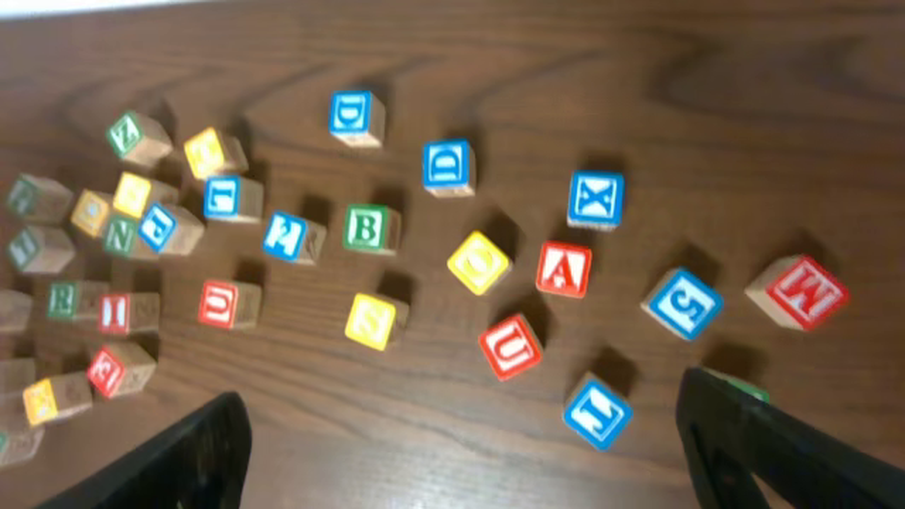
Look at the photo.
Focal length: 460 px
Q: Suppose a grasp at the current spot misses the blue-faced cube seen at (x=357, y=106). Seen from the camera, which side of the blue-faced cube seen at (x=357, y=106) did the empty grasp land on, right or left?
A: Right.
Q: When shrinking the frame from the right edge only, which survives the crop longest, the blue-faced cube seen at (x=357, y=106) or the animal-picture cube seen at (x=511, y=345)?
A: The blue-faced cube.
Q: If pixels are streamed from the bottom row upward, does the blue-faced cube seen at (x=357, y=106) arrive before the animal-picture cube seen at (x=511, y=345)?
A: No.
